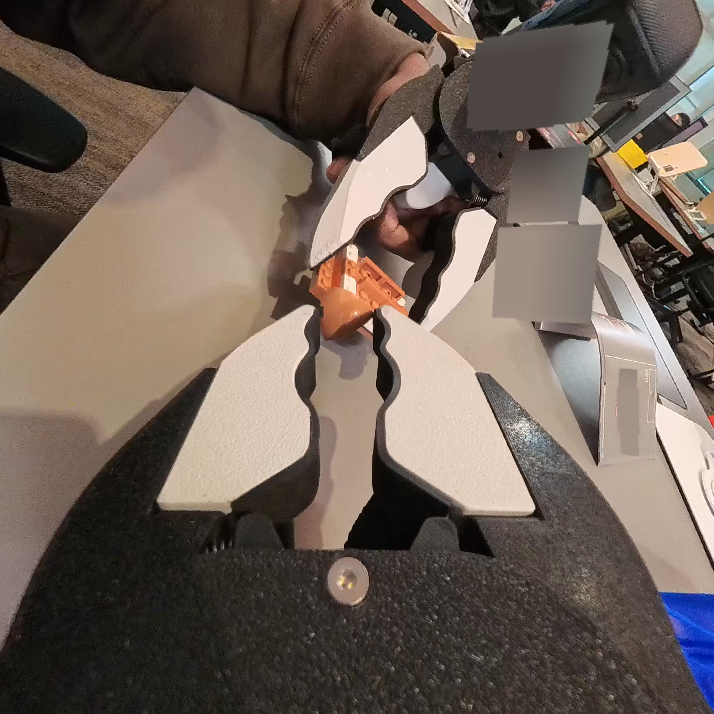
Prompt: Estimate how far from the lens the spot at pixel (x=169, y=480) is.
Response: The depth is 0.067m.

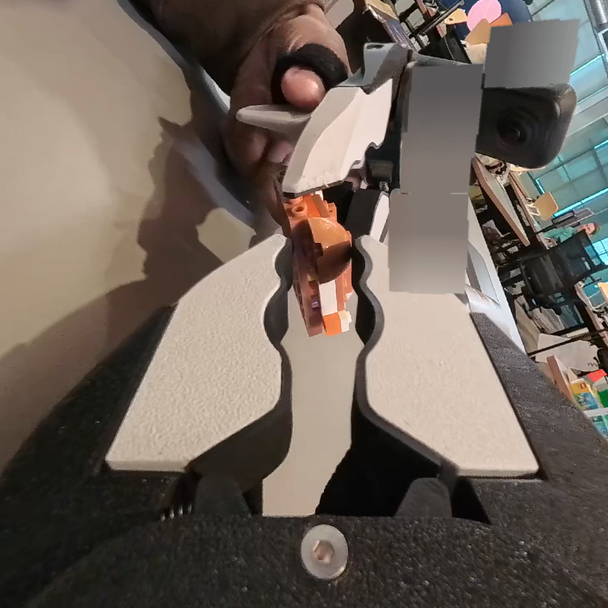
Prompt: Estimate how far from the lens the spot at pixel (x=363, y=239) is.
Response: The depth is 0.121m.

